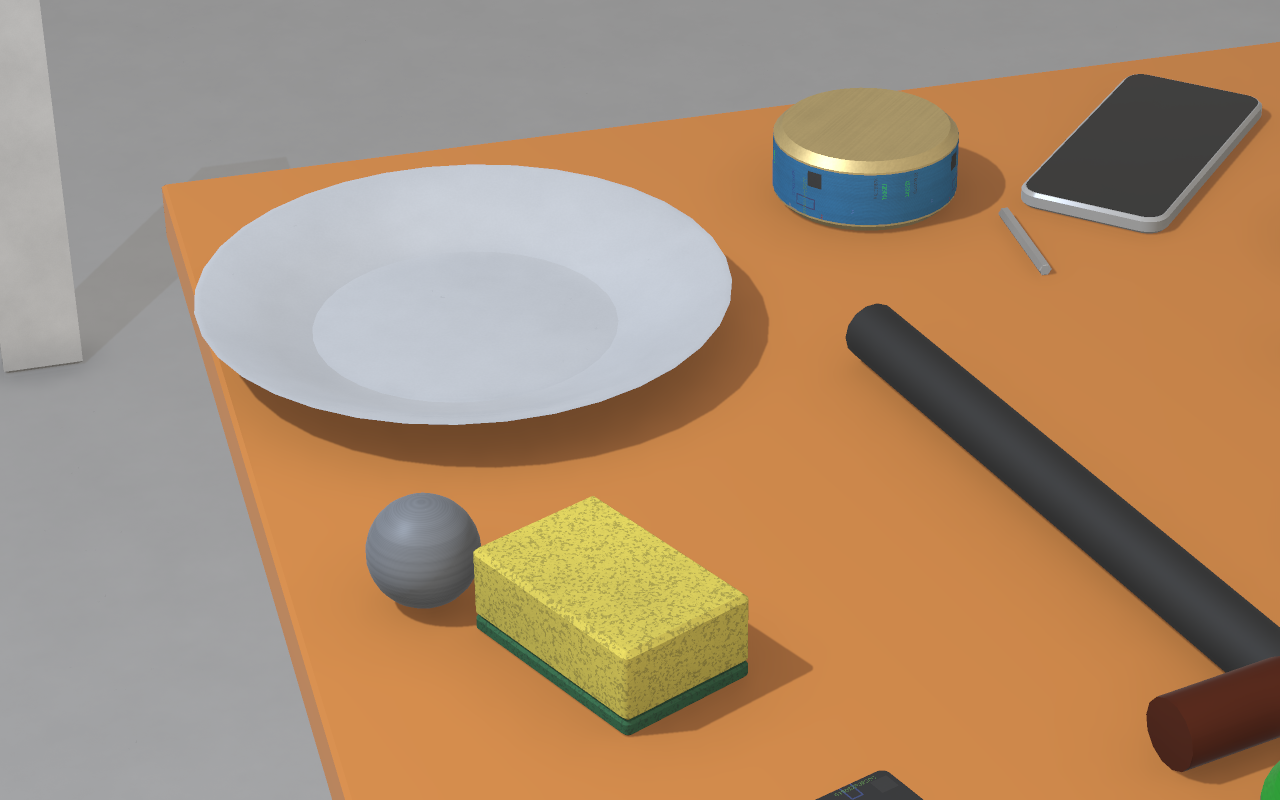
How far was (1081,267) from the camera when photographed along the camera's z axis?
4.515ft

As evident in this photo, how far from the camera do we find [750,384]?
1.293 m

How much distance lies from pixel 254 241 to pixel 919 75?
1.963 metres

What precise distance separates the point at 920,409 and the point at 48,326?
1.603 m

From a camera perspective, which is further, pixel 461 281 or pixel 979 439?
pixel 461 281

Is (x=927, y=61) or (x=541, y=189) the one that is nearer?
(x=541, y=189)

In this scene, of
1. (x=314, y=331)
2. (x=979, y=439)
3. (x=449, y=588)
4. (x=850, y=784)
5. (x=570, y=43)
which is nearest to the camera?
(x=850, y=784)

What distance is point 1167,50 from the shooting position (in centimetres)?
329.8

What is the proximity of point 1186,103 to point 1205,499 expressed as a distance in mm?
342

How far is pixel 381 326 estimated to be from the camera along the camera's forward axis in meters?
1.330

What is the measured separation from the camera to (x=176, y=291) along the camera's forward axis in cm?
287.0

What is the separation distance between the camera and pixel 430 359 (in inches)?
51.39

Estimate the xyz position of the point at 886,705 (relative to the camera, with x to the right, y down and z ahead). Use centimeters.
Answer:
(8.7, 10.8, 110.1)

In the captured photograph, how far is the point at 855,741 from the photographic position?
3.552 feet

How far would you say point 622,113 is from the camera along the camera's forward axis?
3.182m

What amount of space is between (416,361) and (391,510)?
17.4cm

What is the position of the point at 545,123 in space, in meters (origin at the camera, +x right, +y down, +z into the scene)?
(-0.096, -0.281, 3.165)
